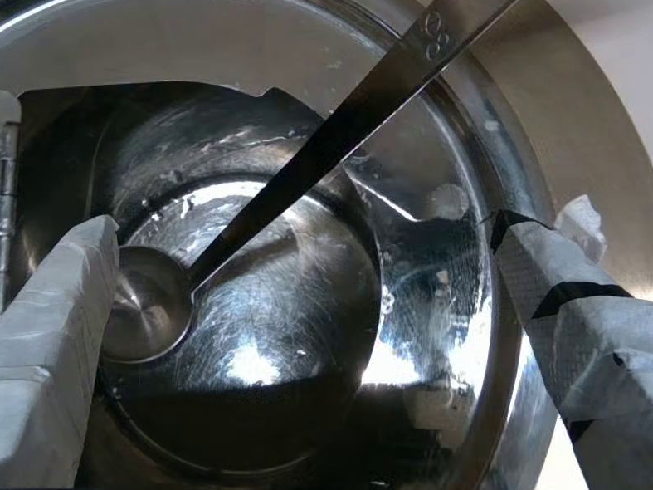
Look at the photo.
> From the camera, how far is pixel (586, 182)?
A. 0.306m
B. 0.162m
B
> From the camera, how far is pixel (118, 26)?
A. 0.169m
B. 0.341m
A
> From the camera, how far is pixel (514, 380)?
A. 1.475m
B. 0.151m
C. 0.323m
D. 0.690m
B
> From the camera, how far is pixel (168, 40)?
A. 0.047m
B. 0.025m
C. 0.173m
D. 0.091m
C
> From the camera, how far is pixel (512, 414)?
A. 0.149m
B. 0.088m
A
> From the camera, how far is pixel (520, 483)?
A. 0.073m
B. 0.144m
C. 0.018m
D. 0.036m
B
